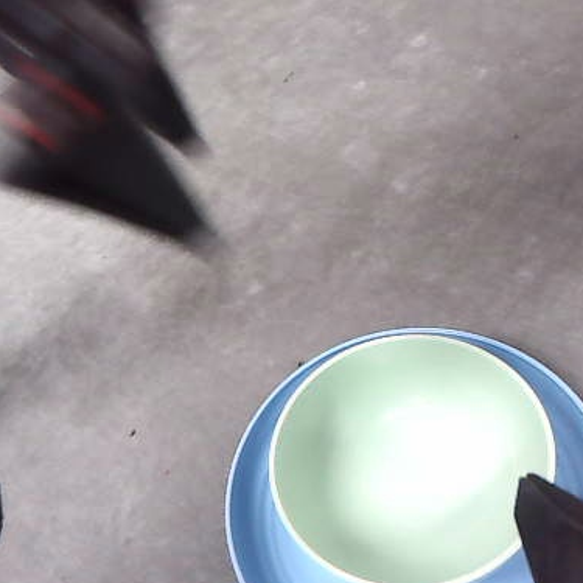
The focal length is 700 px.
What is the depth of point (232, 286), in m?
0.516
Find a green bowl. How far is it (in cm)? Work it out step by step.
Location: (406, 442)
Opposite edges: (352, 580), (465, 343)
Size in the image = √((465 - 352)² + (580 - 343)²) = 263 px
Actual size ≈ 13.3 cm
Depth = focal length × actual size / size in the image = 700 × 13.3 / 263 = 35.4 cm
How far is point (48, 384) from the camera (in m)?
0.517
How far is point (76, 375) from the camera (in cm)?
51.3
